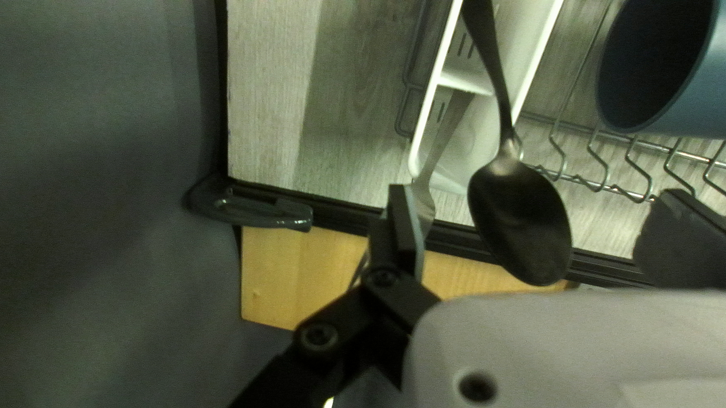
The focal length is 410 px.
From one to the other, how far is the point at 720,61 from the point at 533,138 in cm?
12.3

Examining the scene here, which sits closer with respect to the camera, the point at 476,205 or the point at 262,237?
the point at 476,205

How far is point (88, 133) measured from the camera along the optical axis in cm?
21.7

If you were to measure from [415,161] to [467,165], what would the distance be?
1.13 inches

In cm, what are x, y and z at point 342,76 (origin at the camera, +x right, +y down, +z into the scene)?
(-1.3, -9.4, 30.1)

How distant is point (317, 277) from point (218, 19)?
230mm

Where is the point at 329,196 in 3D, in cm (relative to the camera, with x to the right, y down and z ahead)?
(-2.6, -0.6, 34.4)

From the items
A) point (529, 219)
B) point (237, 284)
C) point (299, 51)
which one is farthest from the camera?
point (237, 284)

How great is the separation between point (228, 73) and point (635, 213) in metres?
0.328

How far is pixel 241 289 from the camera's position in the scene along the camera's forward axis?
1.320ft

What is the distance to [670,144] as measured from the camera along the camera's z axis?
0.925ft

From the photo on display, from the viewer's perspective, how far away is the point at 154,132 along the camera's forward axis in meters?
0.269

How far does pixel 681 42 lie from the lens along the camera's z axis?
8.64 inches

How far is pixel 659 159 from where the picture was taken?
287 mm

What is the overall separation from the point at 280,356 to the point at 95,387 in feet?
0.664

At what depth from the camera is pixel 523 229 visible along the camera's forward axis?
6.74 inches

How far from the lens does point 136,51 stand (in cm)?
24.7

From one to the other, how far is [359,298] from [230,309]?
319 millimetres

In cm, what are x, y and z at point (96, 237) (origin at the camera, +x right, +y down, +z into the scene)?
(-14.8, 1.9, 22.8)

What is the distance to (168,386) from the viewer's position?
297mm

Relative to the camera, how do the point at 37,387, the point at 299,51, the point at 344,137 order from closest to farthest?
the point at 37,387
the point at 299,51
the point at 344,137

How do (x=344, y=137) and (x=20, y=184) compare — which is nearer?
(x=20, y=184)

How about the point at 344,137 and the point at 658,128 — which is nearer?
the point at 658,128
